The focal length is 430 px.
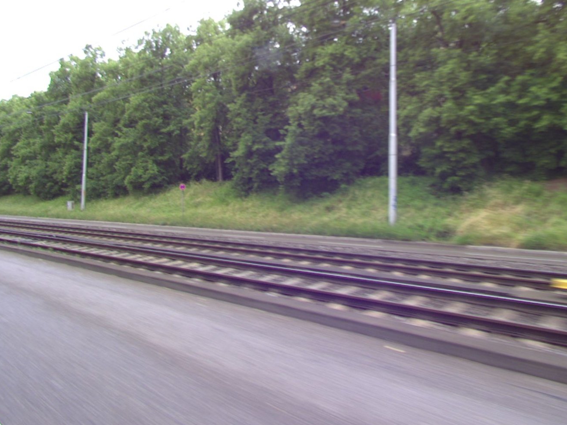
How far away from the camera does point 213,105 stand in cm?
3348

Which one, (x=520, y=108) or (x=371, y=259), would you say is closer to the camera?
(x=371, y=259)

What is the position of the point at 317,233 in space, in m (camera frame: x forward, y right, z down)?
(23.38, 1.87, 1.10)

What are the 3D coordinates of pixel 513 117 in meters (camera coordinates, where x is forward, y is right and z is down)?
(20.59, 11.30, -4.53)

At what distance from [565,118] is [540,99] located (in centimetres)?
138

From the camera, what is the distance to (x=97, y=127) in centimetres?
4561

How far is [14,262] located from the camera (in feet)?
35.2

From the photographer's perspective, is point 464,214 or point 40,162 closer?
point 464,214

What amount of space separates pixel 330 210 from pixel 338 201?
0.92m

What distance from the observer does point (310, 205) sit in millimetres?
27161

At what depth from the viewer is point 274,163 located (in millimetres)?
30141

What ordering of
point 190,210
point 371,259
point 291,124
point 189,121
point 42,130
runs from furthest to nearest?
point 42,130 → point 189,121 → point 190,210 → point 291,124 → point 371,259

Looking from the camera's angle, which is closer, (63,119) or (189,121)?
(189,121)

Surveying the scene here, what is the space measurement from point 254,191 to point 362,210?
10555 mm

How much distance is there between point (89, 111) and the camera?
158ft

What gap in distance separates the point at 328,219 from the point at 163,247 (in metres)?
10.9

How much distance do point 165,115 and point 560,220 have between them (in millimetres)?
33552

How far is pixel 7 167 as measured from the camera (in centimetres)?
6366

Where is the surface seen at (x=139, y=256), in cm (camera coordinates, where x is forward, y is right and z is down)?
(1265, -413, 123)

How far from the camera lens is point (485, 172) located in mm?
21823

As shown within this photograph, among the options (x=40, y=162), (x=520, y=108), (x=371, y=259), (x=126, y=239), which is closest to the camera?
(x=371, y=259)

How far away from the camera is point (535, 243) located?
16596 mm

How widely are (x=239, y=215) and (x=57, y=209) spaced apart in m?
28.6
